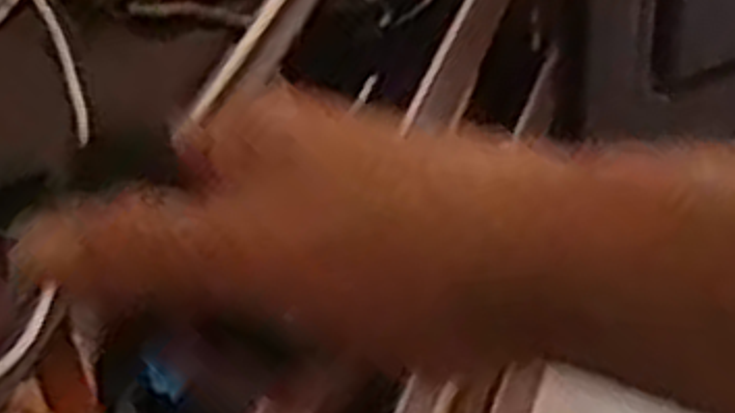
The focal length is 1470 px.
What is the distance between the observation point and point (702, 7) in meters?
1.32

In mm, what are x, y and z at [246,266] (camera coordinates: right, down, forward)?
(-29, 14, 356)

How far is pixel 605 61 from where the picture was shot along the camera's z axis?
4.212ft

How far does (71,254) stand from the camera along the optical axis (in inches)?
14.20

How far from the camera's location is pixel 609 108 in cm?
132.2

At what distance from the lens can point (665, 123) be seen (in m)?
1.35

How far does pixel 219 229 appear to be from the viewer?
1.156 ft

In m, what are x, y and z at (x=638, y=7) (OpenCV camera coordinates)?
(0.238, -0.175, 1.275)

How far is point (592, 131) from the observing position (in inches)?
51.09

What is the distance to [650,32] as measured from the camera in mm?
1299

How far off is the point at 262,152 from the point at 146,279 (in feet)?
0.14

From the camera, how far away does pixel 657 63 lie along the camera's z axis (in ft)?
4.37

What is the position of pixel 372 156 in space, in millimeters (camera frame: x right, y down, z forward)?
(1, -12, 354)
